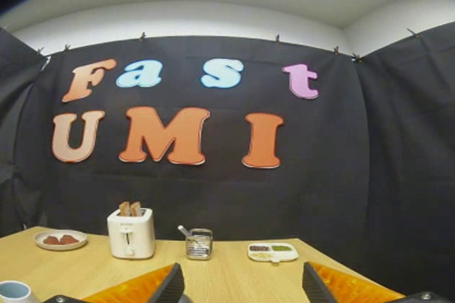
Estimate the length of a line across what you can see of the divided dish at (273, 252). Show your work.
Real size ≈ 17.4 cm
Edge pixels: (247, 252), (298, 252)
Apparent size = 298 - 247 = 51 px
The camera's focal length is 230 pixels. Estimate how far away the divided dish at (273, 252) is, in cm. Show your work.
Distance from the camera = focal length × real size / apparent size = 230 × 17.4 / 51 = 78.5 cm
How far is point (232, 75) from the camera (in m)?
1.007
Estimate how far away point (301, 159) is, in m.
1.001
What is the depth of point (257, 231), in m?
0.966
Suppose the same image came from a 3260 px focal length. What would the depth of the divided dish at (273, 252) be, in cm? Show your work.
Distance from the camera = focal length × real size / apparent size = 3260 × 17.4 / 51 = 1112.2 cm
